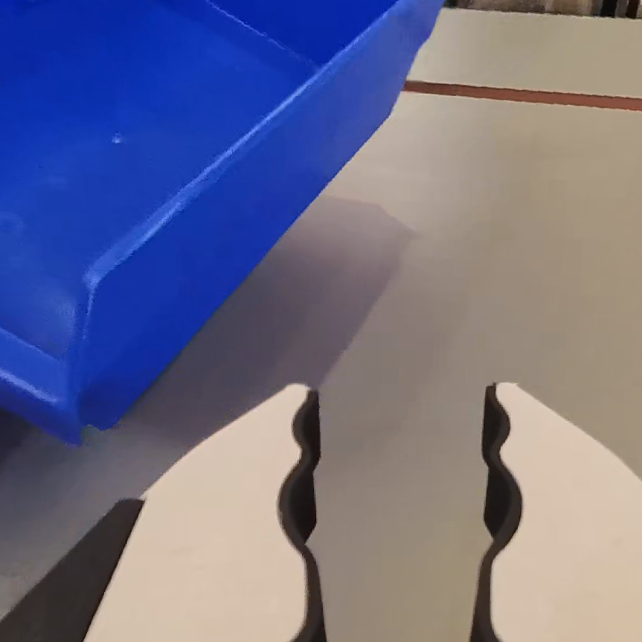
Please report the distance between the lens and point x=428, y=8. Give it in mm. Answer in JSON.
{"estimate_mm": 300}
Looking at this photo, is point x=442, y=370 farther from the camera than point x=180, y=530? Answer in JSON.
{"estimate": true}
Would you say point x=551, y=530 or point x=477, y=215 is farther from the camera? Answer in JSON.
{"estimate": "point x=477, y=215"}
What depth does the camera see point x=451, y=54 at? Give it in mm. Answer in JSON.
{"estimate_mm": 579}
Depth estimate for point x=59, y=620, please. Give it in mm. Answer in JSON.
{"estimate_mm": 73}
